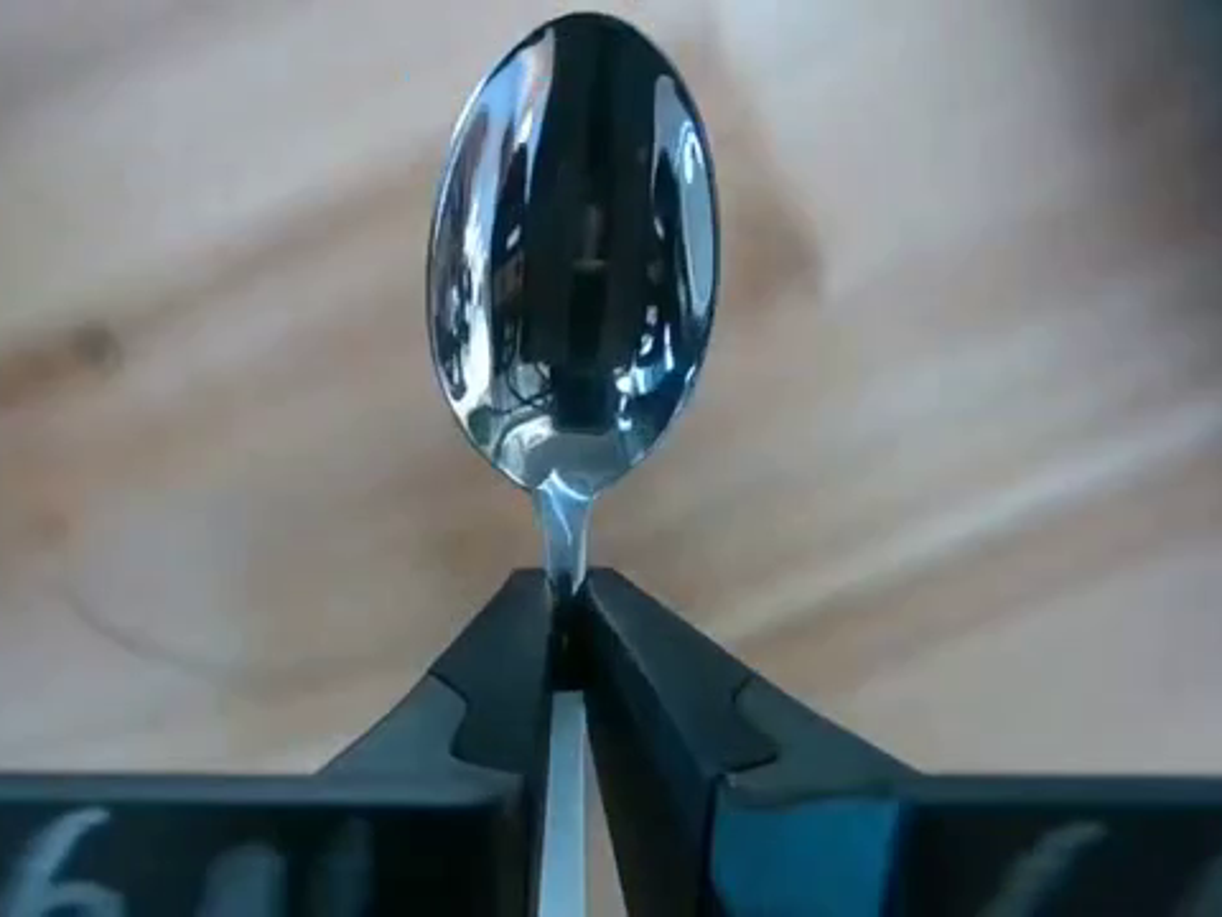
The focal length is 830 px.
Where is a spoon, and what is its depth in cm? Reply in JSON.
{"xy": [576, 250], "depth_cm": 10.2}
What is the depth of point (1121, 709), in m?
0.129
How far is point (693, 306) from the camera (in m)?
0.103
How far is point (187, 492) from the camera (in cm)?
13.0
